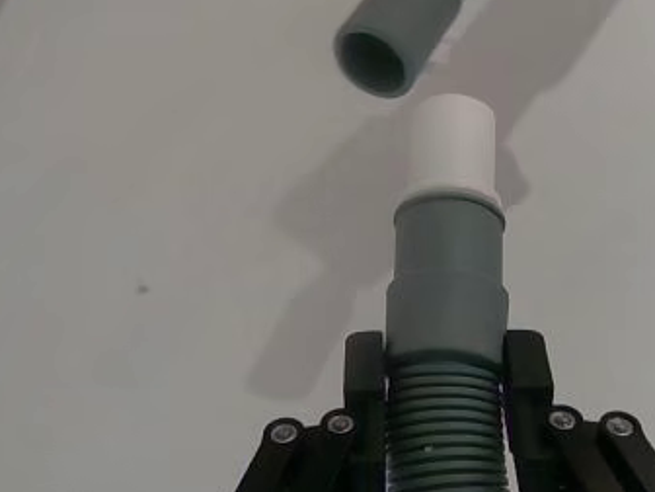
Measured in 3D, the distance from the point at (209, 491) to the ribbed pipe at (443, 432) is 20.4 centimetres.
In camera coordinates, the ribbed pipe at (443, 432) has a depth of 14.2 centimetres.
The point at (209, 491) is at a depth of 32.2 centimetres.
From the viewpoint, the point at (636, 69) is farther than the point at (585, 371) by approximately 6.2 centimetres.
Seen from the camera, the point at (211, 407) lies at a depth of 34.0 centimetres.
